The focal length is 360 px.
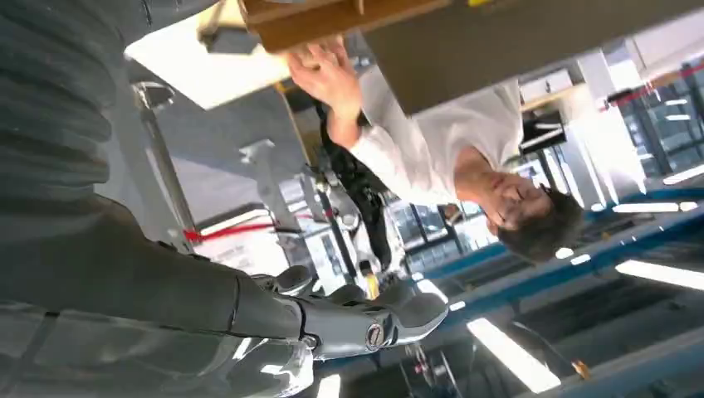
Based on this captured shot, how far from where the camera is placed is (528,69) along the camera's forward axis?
1.323ft

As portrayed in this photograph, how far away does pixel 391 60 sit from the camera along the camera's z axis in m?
0.429

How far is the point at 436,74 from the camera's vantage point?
41.4 cm

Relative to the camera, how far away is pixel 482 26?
17.26 inches

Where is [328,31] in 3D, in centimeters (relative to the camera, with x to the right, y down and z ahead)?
(-2.2, -15.8, 33.1)

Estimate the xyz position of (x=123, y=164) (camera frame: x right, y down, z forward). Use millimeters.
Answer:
(-854, -139, 1327)

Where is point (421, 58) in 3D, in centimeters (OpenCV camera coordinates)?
(8.2, -17.0, 42.5)

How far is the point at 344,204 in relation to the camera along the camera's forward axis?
2.007 m

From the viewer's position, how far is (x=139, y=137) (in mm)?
1456

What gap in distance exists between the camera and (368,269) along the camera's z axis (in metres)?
1.992

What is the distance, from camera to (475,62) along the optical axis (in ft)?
1.363

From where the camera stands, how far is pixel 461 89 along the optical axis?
15.85 inches
